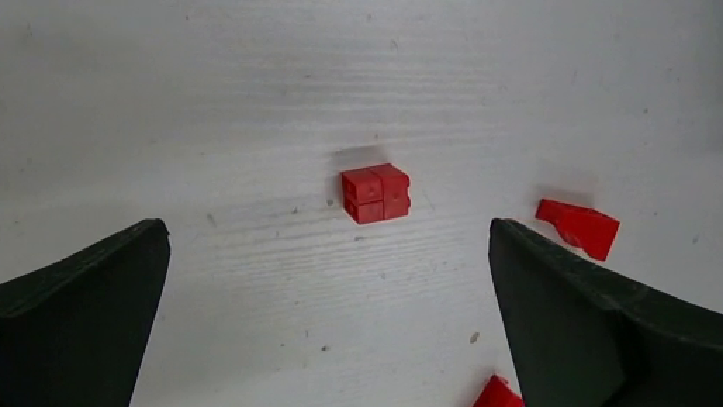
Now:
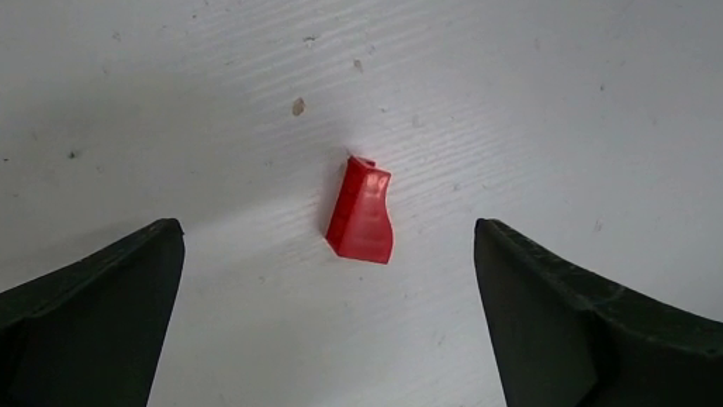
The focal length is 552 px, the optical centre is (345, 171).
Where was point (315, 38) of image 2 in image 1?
hidden
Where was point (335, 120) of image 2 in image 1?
[493, 349]
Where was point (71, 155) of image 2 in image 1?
[324, 348]
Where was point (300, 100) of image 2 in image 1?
[477, 333]
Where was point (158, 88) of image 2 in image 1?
[395, 312]
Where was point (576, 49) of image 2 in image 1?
hidden
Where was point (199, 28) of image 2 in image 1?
[435, 279]
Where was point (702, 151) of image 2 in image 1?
hidden
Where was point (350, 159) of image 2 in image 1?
[494, 378]
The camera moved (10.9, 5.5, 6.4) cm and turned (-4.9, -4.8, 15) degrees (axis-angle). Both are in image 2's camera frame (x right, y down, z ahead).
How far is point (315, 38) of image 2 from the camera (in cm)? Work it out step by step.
In image 1: hidden, so can't triangulate
Estimated depth ~ 17.8 cm
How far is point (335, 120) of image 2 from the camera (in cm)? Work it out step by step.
In image 1: (493, 349)
Lens distortion: small
Without the rotation = (493, 349) rotated by (4.9, 4.8, -15) degrees = (575, 253)
Parallax in x = 575 - 335 = 240 px
Pixels from centre = 575 - 345 = 230 px
Depth = (focal length * move right - pixels from centre * move ahead) / parallax = (552 * 10.9 - 230 * 6.4) / 240 = (6016.8 - 1472) / 240 = 4544.8 / 240 = 18.9 cm
